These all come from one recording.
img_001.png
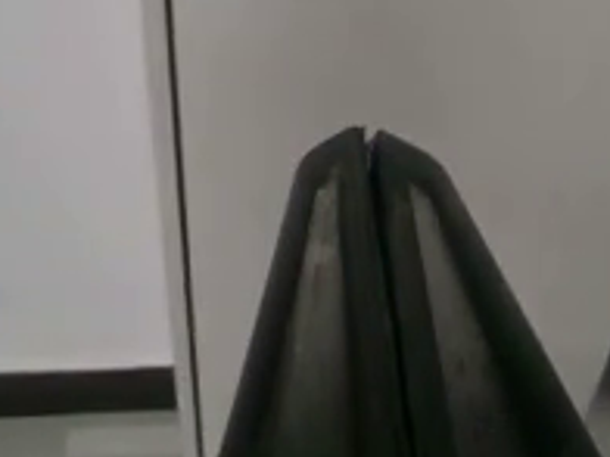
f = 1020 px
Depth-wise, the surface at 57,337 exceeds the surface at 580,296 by 0.468 meters.
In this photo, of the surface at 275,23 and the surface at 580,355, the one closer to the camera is the surface at 275,23.
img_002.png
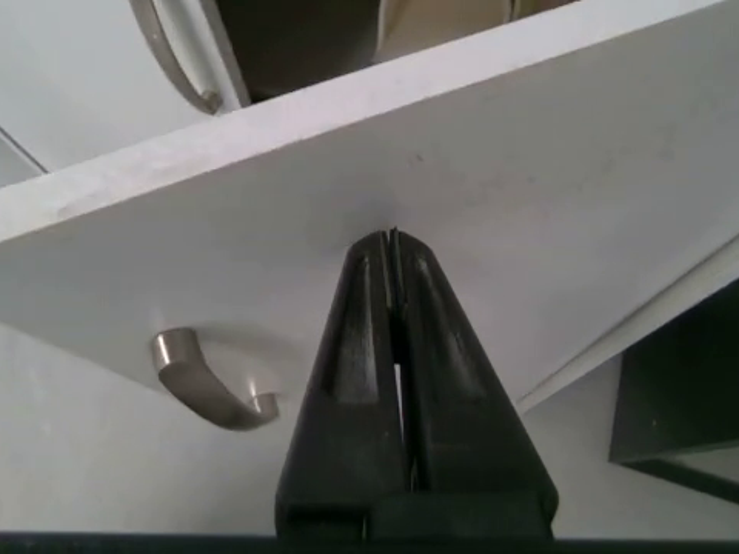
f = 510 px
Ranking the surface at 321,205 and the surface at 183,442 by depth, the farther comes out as the surface at 183,442.
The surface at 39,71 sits 0.326 meters from the camera.
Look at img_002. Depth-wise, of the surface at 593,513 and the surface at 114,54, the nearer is the surface at 114,54.
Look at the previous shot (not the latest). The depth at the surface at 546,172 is 0.535 meters.
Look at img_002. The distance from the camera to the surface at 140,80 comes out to 0.301 meters.
